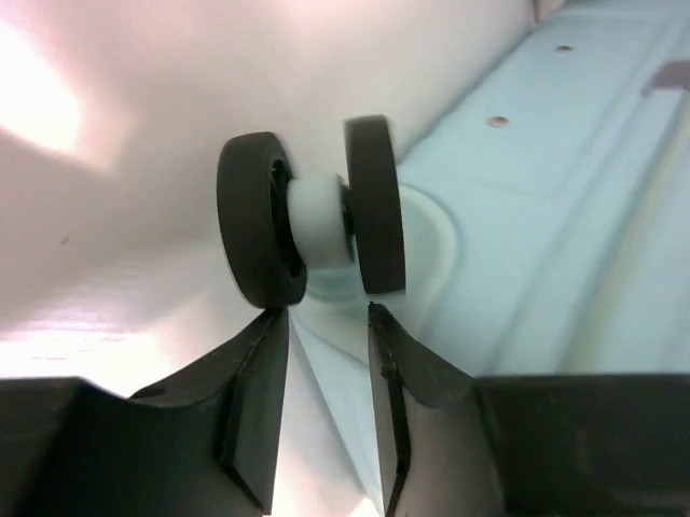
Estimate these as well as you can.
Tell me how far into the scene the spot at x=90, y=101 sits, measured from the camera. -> 109 mm
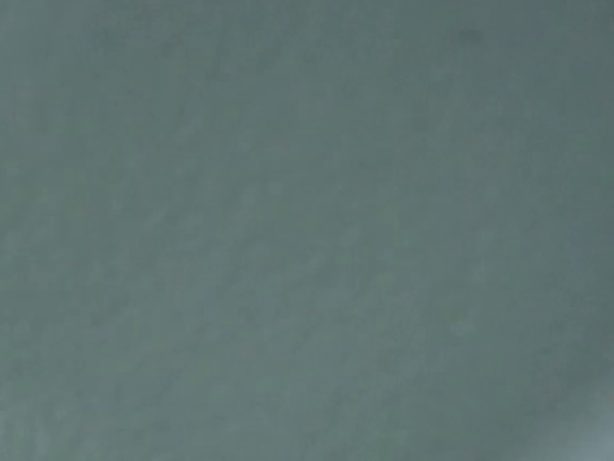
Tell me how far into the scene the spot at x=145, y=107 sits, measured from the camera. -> 52 mm
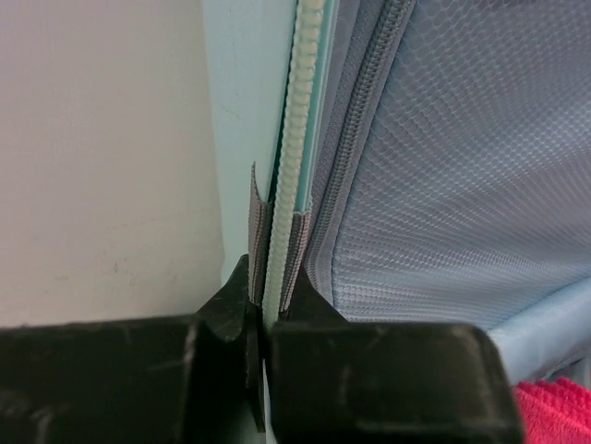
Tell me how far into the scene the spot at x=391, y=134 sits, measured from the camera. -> 137 mm
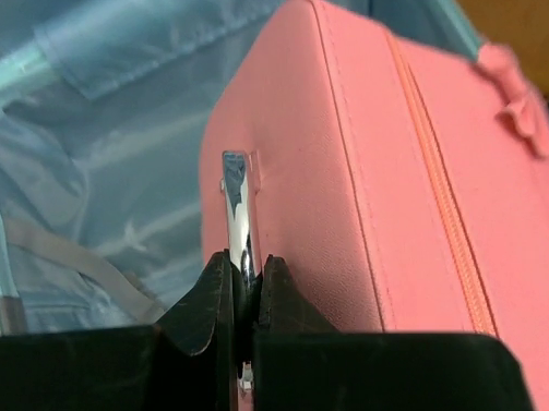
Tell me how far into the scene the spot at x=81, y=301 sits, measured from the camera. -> 391 mm
